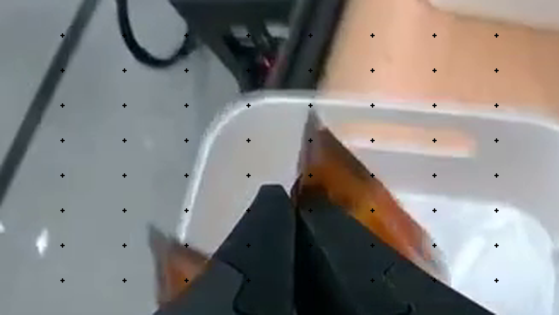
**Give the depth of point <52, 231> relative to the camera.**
1.37 meters

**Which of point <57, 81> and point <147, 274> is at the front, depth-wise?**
point <147, 274>

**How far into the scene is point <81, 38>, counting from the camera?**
1.56 meters

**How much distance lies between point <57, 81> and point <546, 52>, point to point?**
1.49 meters

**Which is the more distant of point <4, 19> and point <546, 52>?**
point <4, 19>

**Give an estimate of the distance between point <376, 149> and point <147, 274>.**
1.09 meters

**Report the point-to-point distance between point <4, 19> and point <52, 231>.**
0.79 meters

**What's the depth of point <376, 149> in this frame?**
0.24 meters

